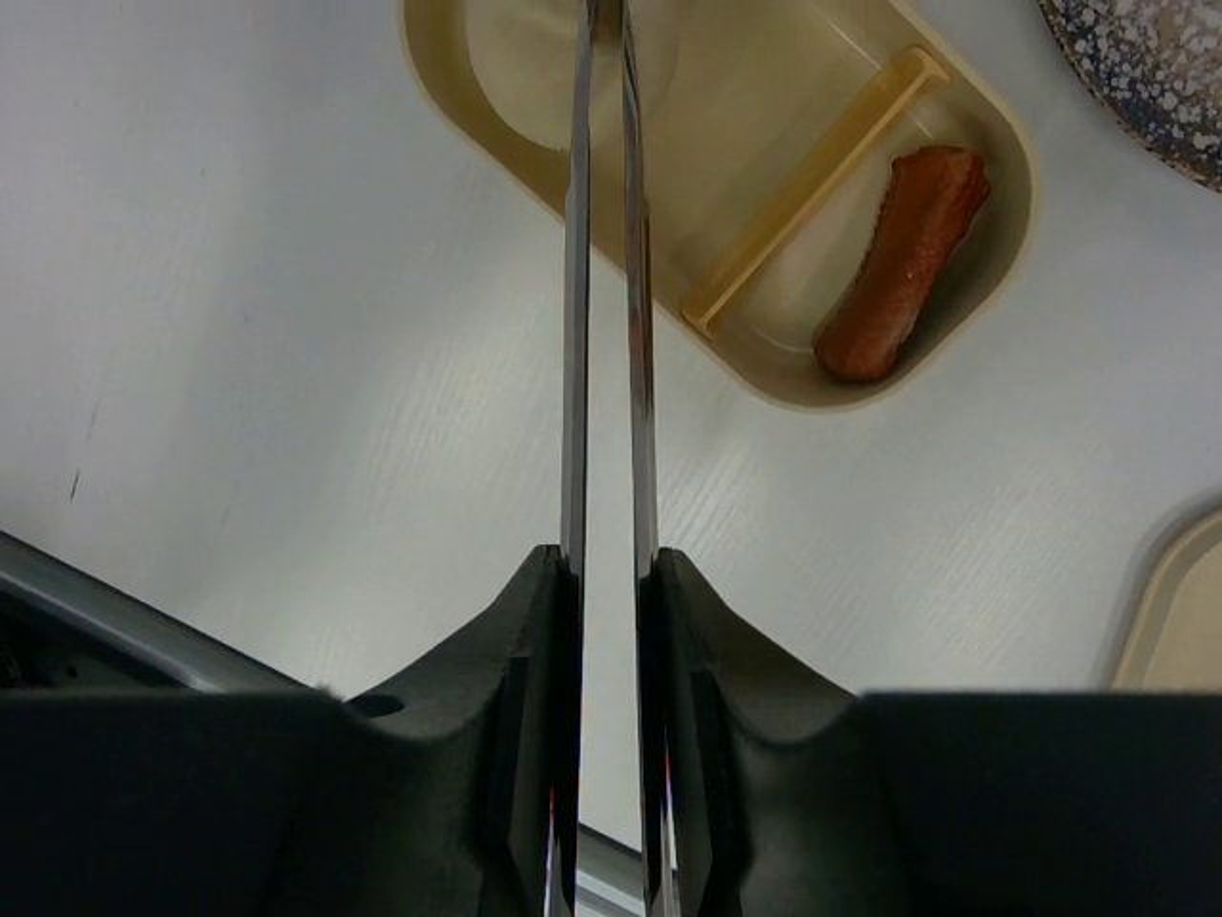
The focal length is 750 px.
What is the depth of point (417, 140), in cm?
25.8
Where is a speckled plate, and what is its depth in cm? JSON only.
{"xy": [1148, 56], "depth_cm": 21.1}
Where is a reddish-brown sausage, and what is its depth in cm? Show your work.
Position in the image: (940, 186)
Edge pixels: (841, 379), (956, 148)
Span in the image = sqrt((956 - 841)^2 + (379 - 148)^2) = 258 px
True span ≈ 7.1 cm
Distance = focal length * true span / span in the image = 750 * 7.1 / 258 = 20.6 cm
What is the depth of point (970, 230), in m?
0.221
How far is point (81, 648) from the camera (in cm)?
34.9
